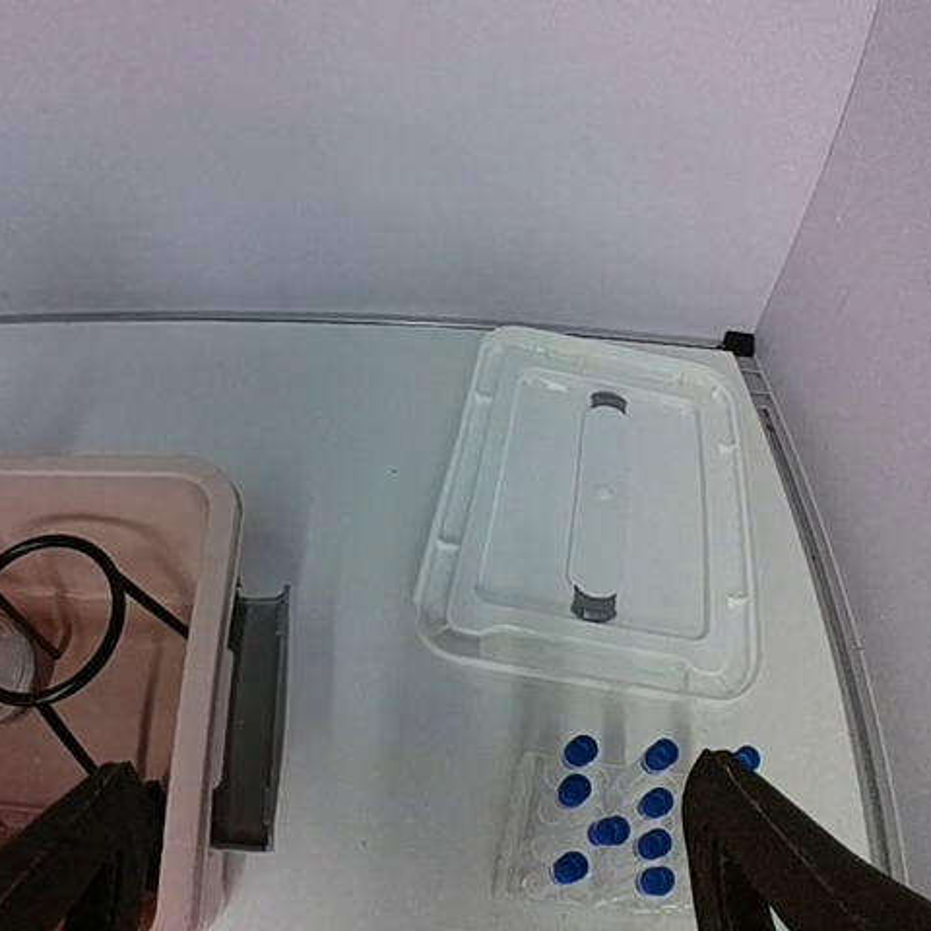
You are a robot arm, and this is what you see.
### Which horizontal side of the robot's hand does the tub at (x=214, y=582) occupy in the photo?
Left

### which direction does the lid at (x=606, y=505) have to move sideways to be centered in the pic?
Left

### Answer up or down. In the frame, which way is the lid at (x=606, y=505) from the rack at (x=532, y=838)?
Up

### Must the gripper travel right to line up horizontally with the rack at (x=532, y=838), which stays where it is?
Yes

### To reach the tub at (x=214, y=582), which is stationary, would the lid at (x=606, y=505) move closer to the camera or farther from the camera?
Closer

